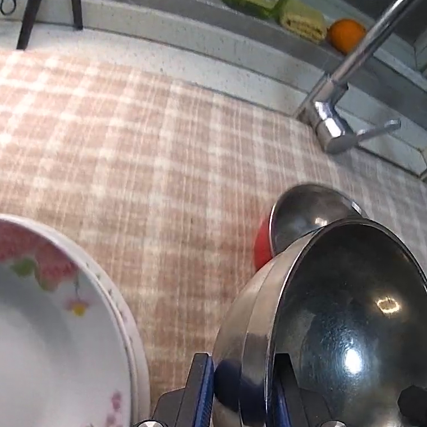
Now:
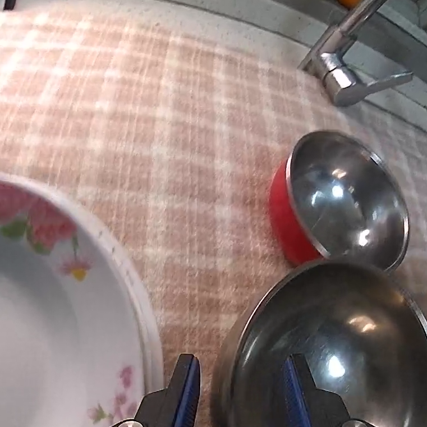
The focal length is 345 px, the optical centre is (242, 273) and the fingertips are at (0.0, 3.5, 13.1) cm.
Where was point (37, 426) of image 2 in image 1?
out of view
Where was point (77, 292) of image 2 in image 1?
[77, 326]
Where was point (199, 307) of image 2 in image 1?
[186, 345]
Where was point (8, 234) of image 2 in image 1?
[18, 271]
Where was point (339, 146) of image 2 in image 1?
[323, 196]
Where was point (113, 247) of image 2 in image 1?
[109, 289]
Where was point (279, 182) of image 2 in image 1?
[263, 231]
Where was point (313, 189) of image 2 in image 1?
[296, 237]
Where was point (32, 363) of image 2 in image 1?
[35, 384]
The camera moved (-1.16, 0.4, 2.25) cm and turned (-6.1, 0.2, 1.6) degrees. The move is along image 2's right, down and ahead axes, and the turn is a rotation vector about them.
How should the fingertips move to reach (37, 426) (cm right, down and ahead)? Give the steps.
Same point in image 1: out of view, so can't triangulate
Depth by eye: about 12.9 cm
Right of the camera: about -9.6 cm
Down from the camera: about 7.1 cm
From the fingertips = (right, down, depth) - fingertips = (-9.6, 7.1, 12.9) - (0.0, 3.5, 13.1) = (-9.6, 3.6, -0.2) cm
Between the fingers? no
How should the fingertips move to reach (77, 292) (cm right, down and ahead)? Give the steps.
Same point in image 1: (77, 326)
Lens distortion: too large to triangulate
Depth by eye: about 14.2 cm
Right of the camera: about -7.4 cm
Down from the camera: about 0.8 cm
From the fingertips = (right, down, depth) - fingertips = (-7.4, 0.8, 14.2) - (0.0, 3.5, 13.1) = (-7.4, -2.7, 1.1) cm
Between the fingers? no
